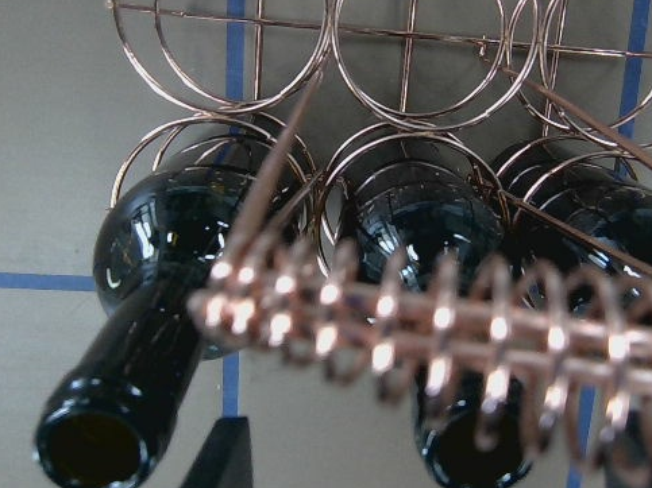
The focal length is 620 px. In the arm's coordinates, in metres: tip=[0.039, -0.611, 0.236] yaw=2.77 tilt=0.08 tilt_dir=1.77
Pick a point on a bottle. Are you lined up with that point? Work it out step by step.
Bottle: pixel (107, 423)
Going straight down, the gripper lands at: (425, 430)
Error right in the picture ≈ -0.069 m
Error up in the picture ≈ 0.018 m
Picture right, in the arm's axes = (cos(yaw), sin(yaw)) = (cos(2.77), sin(2.77)) = (-0.932, 0.363)
Picture up, in the arm's axes = (-sin(yaw), cos(yaw)) = (-0.363, -0.932)
Move = error right * picture right + error up * picture up = -0.069 * (-0.932, 0.363) + 0.018 * (-0.363, -0.932) = (0.058, -0.042) m
Goal = tip + move = (0.039, -0.611) + (0.058, -0.042) = (0.097, -0.653) m
Distance to move = sqrt(0.058^2 + (-0.042)^2) = 0.072 m
Lined up (within 0.02 m)? 0.072 >= 0.02, so no
